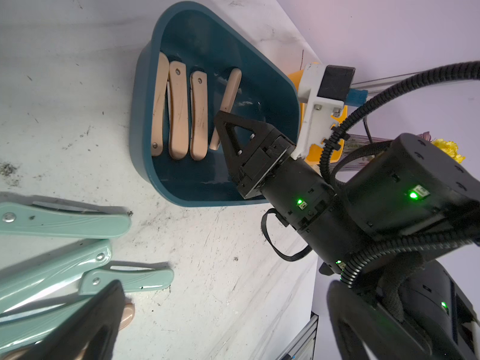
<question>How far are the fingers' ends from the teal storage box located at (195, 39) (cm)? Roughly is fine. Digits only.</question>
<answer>22</answer>
